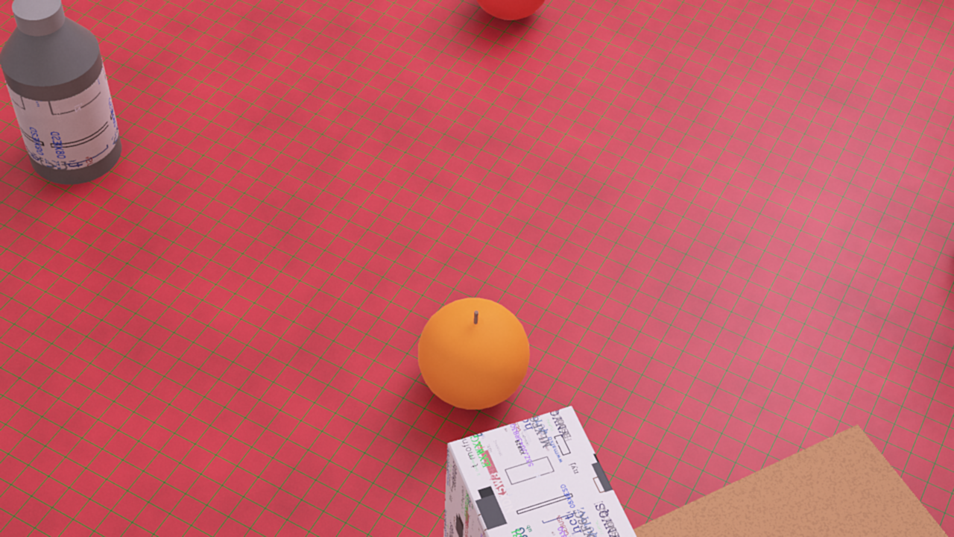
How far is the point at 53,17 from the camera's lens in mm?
855

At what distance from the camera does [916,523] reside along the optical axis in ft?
2.504

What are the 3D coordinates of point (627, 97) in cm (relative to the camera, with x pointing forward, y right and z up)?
(101.8, 11.2, 12.7)

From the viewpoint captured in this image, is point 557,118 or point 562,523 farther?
point 557,118

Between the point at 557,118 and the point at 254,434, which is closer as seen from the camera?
the point at 254,434

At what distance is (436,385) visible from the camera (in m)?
0.809

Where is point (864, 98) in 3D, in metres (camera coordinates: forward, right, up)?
(1.028, 0.291, 0.128)

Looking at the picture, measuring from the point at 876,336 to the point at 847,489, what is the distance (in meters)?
0.146

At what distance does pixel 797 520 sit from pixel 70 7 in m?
0.670

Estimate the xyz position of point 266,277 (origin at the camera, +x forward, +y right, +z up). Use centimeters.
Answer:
(89.7, -13.8, -0.6)

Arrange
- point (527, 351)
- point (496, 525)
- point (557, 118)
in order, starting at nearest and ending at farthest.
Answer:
point (496, 525), point (527, 351), point (557, 118)

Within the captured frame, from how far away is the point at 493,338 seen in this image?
0.798 metres

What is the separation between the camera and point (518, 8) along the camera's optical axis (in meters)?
1.038

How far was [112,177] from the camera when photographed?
0.948 metres

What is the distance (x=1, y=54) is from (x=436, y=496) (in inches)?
15.78

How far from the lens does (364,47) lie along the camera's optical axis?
104.2 centimetres

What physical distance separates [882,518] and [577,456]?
23.3 cm

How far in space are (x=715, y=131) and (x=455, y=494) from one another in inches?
17.75

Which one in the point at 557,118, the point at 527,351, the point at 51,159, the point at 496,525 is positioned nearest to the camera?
the point at 496,525

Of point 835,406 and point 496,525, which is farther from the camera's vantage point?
point 835,406

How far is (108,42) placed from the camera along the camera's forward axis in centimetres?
103.4

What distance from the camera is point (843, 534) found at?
757 millimetres

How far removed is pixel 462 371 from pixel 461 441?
0.167 metres
